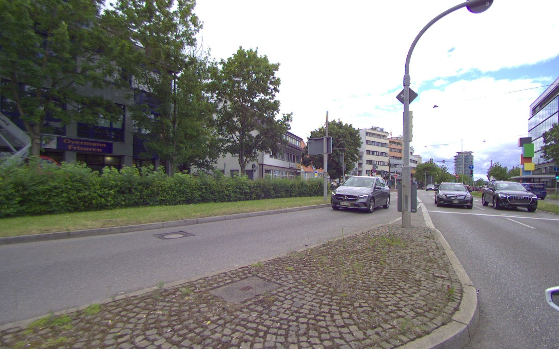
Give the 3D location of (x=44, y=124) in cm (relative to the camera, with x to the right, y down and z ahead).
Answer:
(-1487, -317, 1794)

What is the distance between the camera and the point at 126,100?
72.1ft

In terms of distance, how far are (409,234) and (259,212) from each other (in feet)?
17.5

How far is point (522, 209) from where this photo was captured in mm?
14936

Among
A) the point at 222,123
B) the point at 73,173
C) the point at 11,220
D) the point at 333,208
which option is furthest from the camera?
the point at 222,123

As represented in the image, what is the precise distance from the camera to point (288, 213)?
1031 centimetres

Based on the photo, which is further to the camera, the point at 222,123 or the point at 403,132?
the point at 222,123

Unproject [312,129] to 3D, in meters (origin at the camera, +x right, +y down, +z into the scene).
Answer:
(4.51, -6.49, 41.29)

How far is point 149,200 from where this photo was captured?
12304 mm

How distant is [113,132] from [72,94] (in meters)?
6.38

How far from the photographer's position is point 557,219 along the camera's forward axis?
11.4 metres

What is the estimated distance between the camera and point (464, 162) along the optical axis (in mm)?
40771

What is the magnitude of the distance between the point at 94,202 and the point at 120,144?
41.3ft

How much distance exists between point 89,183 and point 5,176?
226cm

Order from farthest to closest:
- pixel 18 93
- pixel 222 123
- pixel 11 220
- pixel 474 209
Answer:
1. pixel 222 123
2. pixel 18 93
3. pixel 474 209
4. pixel 11 220

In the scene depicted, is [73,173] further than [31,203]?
Yes

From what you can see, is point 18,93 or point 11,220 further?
point 18,93

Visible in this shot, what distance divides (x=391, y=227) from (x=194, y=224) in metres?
5.28

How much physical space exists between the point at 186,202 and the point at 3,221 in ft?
19.3

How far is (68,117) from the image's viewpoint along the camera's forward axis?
15325mm

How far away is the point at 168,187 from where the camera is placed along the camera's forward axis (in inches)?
519

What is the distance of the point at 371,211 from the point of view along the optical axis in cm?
1197

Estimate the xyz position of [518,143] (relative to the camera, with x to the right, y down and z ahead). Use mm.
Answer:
(54321, -7375, 65597)
